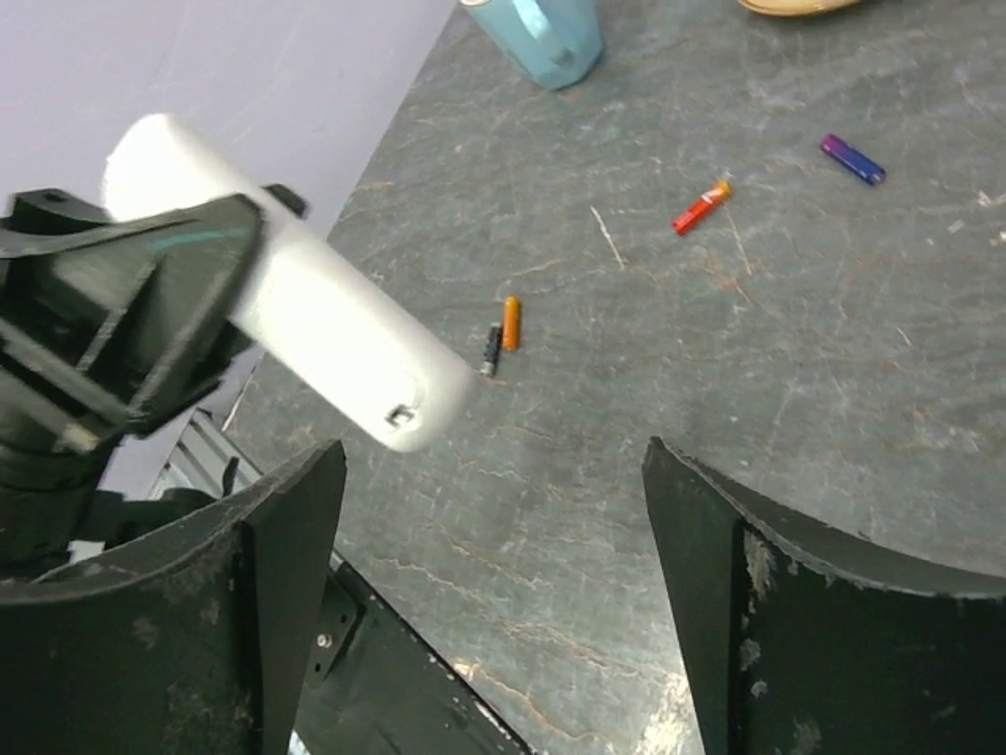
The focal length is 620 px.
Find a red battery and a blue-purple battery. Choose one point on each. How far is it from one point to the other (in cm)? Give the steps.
Red battery: at (701, 205), depth ~ 40.0 cm
Blue-purple battery: at (851, 158), depth ~ 34.9 cm
Offset across the image ~ 7.1 cm
Depth offset = 40.0 - 34.9 = 5.1 cm
Distance = sqrt(offset across the image**2 + depth offset**2) = sqrt(7.1**2 + 5.1**2) = 8.7 cm
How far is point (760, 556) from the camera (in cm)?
8.5
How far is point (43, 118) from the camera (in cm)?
55.2
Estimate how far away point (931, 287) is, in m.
0.308
